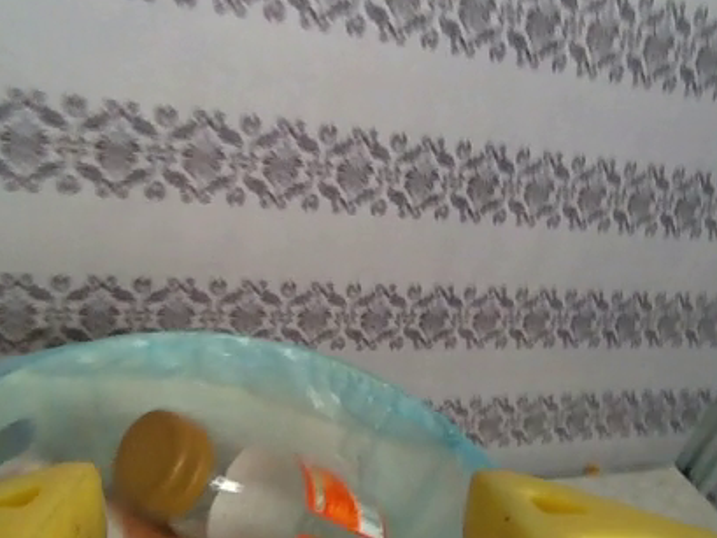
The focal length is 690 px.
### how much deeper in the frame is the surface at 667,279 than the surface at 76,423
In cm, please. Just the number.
41

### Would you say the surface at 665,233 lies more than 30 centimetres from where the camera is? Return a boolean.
True

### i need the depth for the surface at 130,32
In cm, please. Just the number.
41

